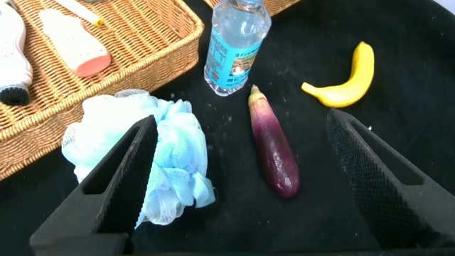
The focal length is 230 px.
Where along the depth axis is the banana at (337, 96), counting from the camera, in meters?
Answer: 0.363 m
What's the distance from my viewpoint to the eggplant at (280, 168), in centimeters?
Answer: 28.2 cm
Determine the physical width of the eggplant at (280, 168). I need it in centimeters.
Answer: 3.9 cm
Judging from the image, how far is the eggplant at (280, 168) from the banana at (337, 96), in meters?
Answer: 0.170 m
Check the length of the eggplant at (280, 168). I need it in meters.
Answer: 0.162 m
